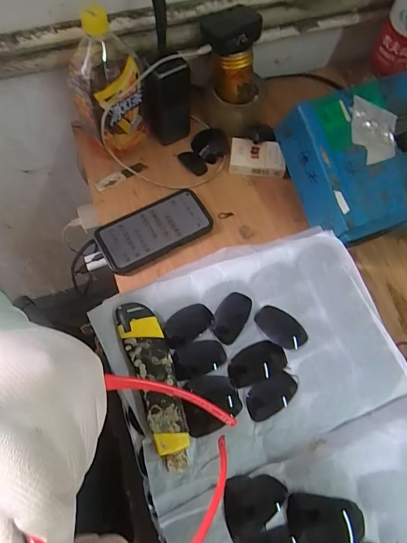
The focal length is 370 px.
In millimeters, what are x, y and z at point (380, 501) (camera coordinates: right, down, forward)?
(155, 202, 312)

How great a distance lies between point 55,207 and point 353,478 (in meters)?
0.756

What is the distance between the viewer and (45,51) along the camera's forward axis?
52.8 cm

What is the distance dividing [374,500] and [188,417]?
0.586 feet

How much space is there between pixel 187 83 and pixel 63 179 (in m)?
0.346

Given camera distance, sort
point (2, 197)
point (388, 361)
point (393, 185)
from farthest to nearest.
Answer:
1. point (2, 197)
2. point (393, 185)
3. point (388, 361)

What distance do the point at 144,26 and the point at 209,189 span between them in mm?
247

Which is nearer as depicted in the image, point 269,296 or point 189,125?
point 269,296

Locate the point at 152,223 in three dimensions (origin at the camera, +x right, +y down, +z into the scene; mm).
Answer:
(-76, -71, 554)

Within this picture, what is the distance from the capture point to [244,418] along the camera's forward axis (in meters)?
0.345

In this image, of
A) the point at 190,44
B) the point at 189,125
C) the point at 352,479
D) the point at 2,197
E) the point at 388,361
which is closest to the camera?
the point at 352,479

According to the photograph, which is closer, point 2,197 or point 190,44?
point 190,44

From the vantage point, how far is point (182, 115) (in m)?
0.612

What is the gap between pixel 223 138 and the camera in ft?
2.115

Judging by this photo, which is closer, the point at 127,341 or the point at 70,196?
the point at 127,341

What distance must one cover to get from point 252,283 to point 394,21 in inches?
20.95

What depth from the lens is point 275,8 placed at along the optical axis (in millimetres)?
596

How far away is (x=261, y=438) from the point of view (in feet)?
1.117

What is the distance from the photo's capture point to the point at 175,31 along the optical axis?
57.3 centimetres

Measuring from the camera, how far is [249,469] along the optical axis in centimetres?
33.4

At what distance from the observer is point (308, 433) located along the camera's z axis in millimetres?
348

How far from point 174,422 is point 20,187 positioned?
0.635 metres

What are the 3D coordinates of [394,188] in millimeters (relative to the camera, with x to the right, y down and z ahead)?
(254, -109, 487)
